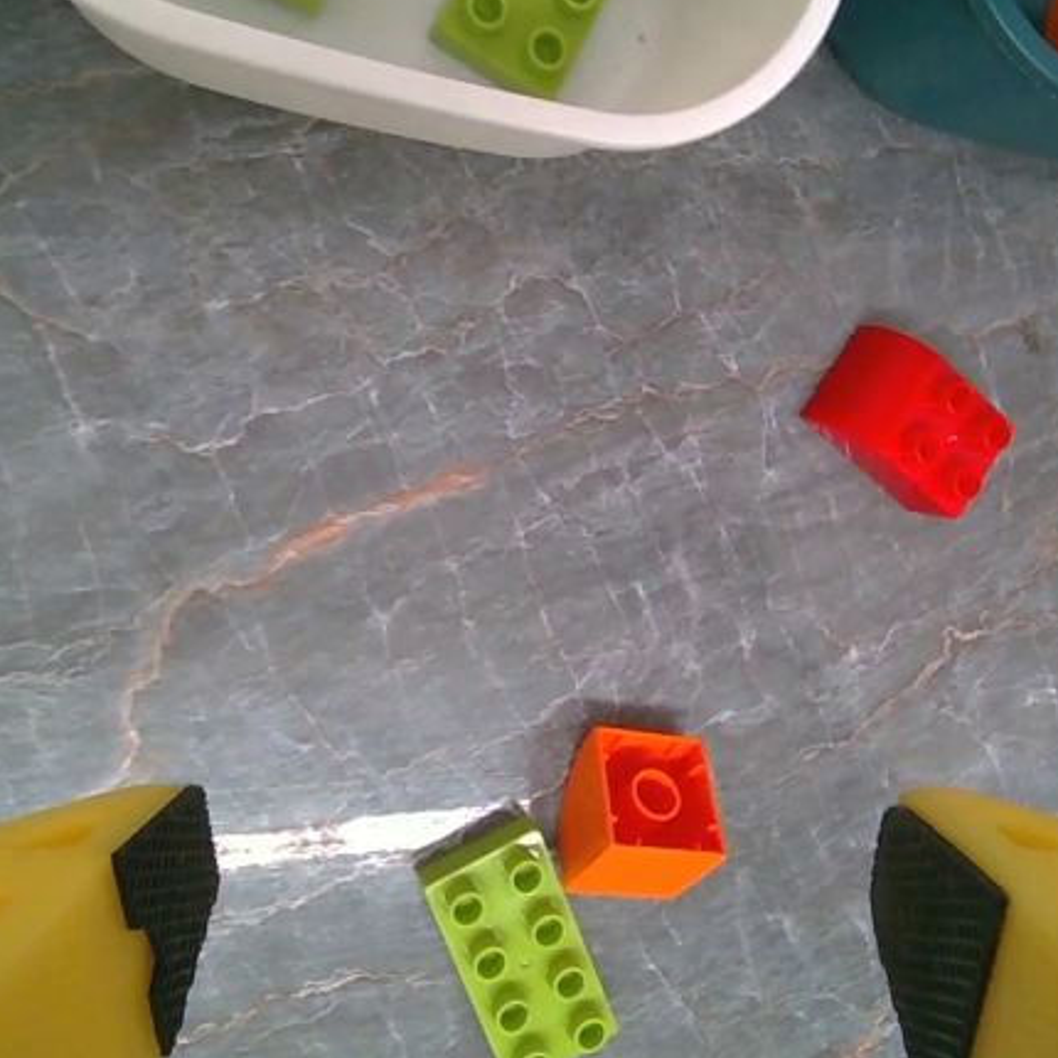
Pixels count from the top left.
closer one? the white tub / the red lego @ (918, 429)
white tub
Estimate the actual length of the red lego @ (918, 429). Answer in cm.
5.1
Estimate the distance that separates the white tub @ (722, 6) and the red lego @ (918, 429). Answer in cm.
11.6
